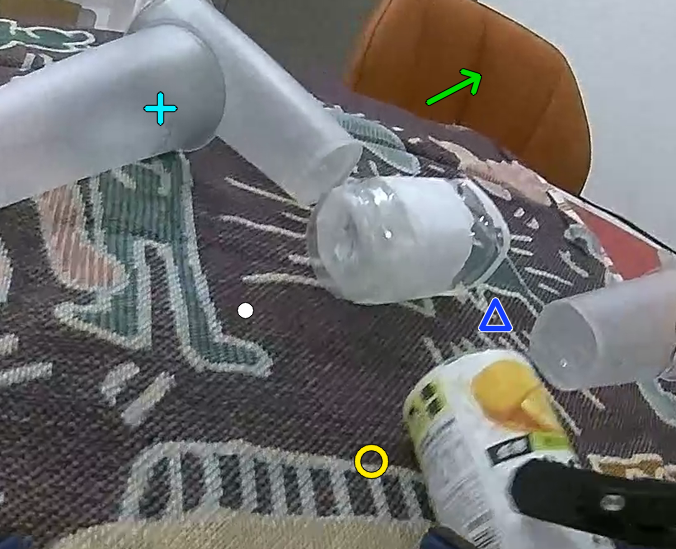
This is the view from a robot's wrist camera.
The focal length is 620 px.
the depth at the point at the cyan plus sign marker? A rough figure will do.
31 cm

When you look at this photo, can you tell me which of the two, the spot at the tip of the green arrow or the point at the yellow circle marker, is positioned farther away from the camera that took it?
the spot at the tip of the green arrow

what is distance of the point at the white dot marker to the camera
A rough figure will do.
28 cm

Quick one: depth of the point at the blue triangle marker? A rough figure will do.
39 cm

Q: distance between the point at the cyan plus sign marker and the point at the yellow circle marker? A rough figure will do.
21 cm

